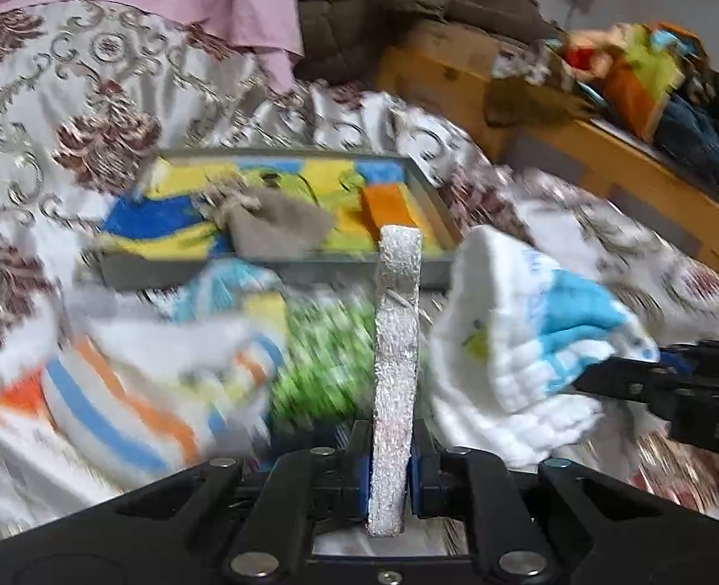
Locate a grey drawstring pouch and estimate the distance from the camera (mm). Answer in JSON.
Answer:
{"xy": [278, 227], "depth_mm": 446}

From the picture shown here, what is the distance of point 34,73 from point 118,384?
1.718ft

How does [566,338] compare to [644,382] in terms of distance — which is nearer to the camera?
[644,382]

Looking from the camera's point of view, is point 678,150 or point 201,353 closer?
point 201,353

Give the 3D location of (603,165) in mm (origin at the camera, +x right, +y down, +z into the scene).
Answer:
(322, -176, 535)

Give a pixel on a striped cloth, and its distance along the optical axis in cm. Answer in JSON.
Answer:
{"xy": [139, 390], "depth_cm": 21.1}

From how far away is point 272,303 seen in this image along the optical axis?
0.987ft

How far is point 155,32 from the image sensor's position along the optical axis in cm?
58.5

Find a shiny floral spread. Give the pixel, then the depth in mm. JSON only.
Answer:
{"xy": [18, 144], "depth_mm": 421}

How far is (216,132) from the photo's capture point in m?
0.623

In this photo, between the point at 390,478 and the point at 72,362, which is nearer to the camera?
the point at 390,478

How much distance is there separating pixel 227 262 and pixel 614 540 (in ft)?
1.099

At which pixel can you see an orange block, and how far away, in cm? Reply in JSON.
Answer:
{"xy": [390, 209], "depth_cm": 48.4}

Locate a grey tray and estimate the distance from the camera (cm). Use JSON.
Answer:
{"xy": [287, 270], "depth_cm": 39.2}

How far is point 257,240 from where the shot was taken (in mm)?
424

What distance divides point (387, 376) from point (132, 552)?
0.074m

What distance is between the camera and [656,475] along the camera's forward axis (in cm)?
29.1

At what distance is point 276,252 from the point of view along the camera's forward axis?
421 mm

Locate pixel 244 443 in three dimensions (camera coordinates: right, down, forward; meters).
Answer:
(-0.065, 0.083, 0.240)

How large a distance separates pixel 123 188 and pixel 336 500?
541 millimetres

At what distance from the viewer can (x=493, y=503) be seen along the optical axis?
75mm

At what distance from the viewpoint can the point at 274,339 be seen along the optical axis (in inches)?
10.47
